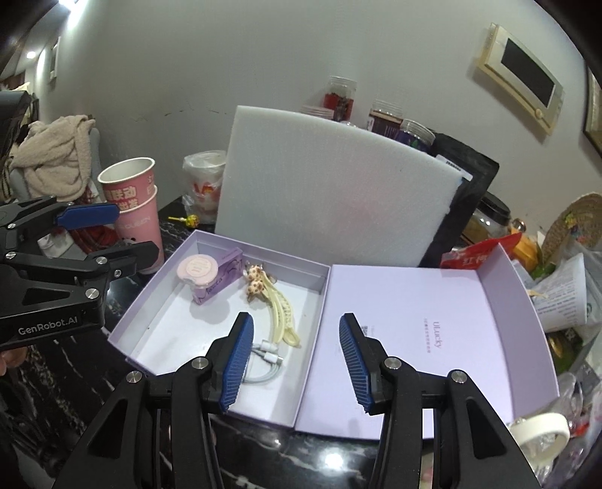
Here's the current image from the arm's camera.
In camera coordinates, the point at (108,217) has a depth of 0.142 m.
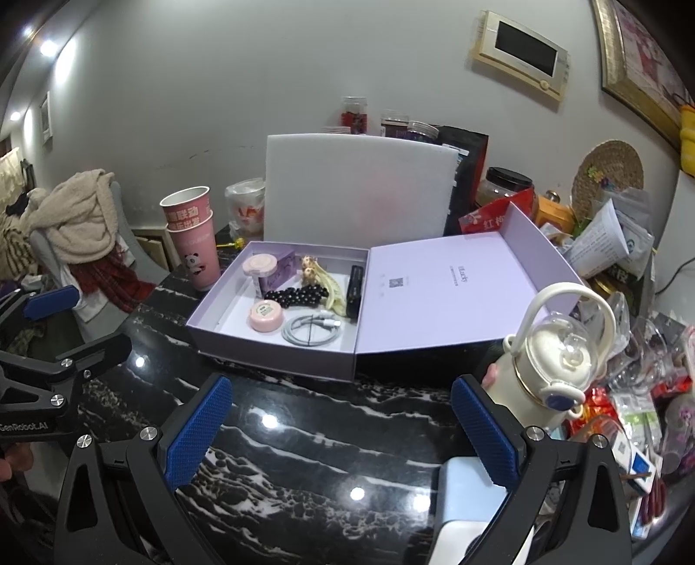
In camera coordinates, the point at (373,92) has a depth of 0.471 m.
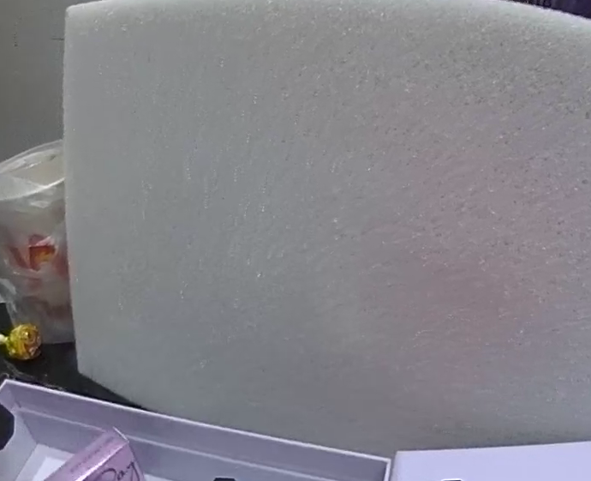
In camera coordinates, the point at (77,160) has a depth of 0.284 m.
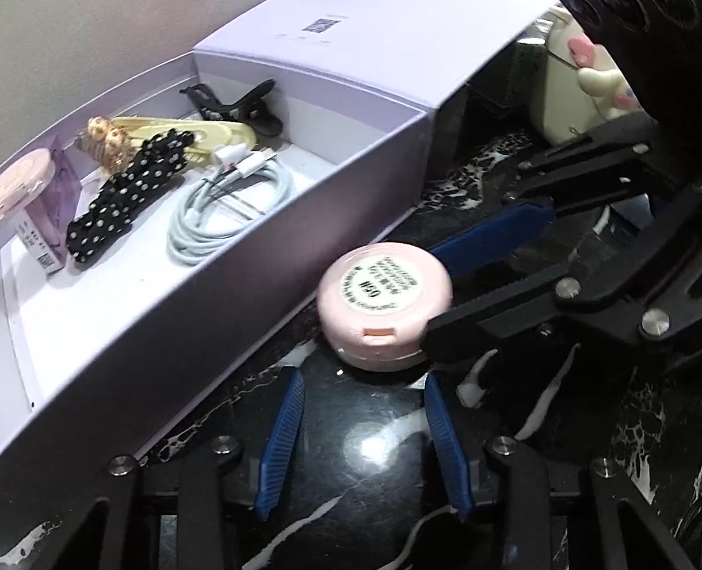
In camera coordinates, the point at (197,478) has a depth of 0.064 m.
